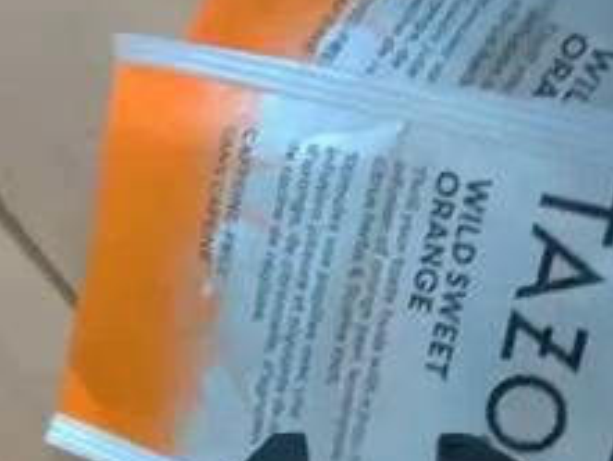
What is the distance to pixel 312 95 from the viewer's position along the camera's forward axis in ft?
0.424

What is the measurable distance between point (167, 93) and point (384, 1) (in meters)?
0.034

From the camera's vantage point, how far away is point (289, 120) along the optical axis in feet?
0.426

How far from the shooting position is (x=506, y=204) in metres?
0.120

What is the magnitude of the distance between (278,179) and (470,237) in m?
0.028

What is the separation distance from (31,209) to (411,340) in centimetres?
7.0

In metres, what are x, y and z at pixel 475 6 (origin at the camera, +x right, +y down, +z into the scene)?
(0.023, -0.030, 0.126)

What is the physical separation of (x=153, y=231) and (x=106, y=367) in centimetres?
2.3

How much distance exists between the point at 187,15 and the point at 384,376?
2.54 inches

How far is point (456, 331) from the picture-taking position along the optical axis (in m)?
0.122

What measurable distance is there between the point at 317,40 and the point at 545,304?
4.9 centimetres

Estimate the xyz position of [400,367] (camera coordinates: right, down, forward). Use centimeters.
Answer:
(1.3, 1.9, 12.4)

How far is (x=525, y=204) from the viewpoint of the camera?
12.0 centimetres

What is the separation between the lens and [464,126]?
0.123 metres

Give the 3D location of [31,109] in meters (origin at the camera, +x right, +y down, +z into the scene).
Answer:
(-0.046, -0.020, 0.155)

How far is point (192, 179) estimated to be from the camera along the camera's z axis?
0.441ft

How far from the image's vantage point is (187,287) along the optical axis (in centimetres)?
13.4

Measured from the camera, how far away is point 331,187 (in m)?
0.128
